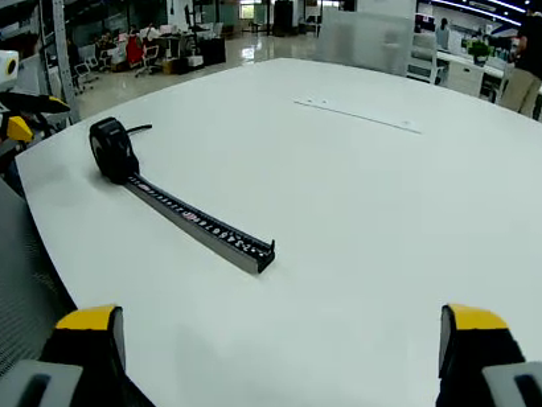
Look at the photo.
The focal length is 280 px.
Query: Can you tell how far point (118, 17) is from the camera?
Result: In camera coordinates, point (118, 17) has a depth of 181.1 inches.
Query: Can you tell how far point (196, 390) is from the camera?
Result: In camera coordinates, point (196, 390) has a depth of 6.4 inches.
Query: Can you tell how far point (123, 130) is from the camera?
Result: In camera coordinates, point (123, 130) has a depth of 13.7 inches.
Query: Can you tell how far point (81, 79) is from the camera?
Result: In camera coordinates, point (81, 79) has a depth of 158.8 inches.
